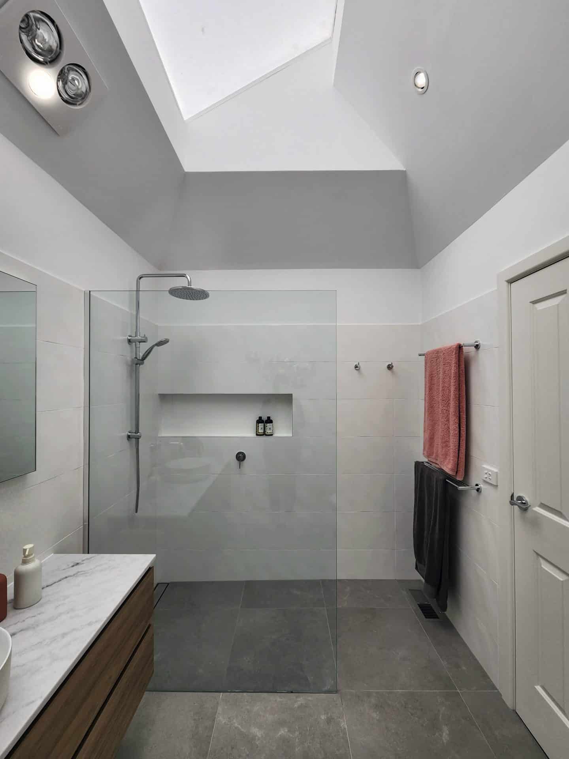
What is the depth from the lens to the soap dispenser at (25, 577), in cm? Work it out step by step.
Opposite edges: (27, 544), (27, 608)
Actual size across the line of sight ≈ 19.7 cm
Size in pixels = 608 − 544 = 64 px
Focal length ≈ 370 px
Distance from the camera = focal length × actual size / size in pixels = 370 × 19.7 / 64 = 113.9 cm
